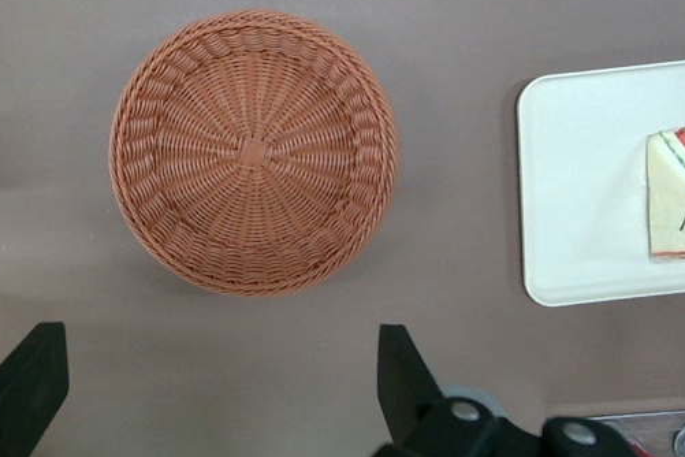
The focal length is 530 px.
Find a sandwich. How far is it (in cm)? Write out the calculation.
Position in the image: (676, 197)
Endpoints: (672, 130), (672, 257)
Size in pixels = 257 - 130 = 127 px
Physical size ~ 14.7 cm
Distance = focal length * physical size / size in pixels = 530 * 14.7 / 127 = 61.3 cm
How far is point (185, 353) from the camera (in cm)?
62.7
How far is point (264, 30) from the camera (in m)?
0.529
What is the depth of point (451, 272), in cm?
61.2
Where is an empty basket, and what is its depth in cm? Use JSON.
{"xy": [252, 153], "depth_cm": 58.0}
